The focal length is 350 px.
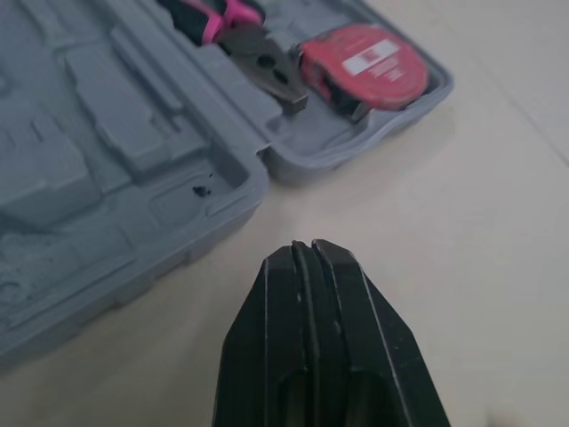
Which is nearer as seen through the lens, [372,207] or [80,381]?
[80,381]

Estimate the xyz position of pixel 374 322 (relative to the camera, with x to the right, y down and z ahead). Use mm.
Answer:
(16, 19, 63)

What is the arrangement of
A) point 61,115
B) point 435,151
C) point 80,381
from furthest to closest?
point 435,151, point 61,115, point 80,381

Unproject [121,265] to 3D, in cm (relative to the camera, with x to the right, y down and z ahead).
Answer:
(-4.7, 1.4, 9.8)

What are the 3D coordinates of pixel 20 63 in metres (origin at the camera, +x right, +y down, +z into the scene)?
(-0.105, -0.060, 0.136)

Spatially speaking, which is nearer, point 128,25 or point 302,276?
point 302,276

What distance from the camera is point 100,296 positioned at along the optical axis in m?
0.094

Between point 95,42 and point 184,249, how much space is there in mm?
108

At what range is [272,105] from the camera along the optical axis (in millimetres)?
142

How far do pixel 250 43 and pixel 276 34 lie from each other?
20 millimetres

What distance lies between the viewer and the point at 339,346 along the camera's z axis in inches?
2.31

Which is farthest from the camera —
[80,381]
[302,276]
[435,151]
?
[435,151]

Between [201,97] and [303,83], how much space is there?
51 mm

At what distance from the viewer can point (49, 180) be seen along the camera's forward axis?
10.8 centimetres

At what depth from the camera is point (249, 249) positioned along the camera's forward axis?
125 mm

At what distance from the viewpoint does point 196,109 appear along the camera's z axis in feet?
0.439

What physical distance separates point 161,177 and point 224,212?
31 mm

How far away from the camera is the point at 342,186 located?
148 mm

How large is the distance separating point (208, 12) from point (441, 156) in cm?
12.9

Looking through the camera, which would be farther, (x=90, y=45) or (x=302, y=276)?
(x=90, y=45)

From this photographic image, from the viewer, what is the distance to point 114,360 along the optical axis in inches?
3.95

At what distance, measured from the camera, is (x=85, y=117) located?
0.129m
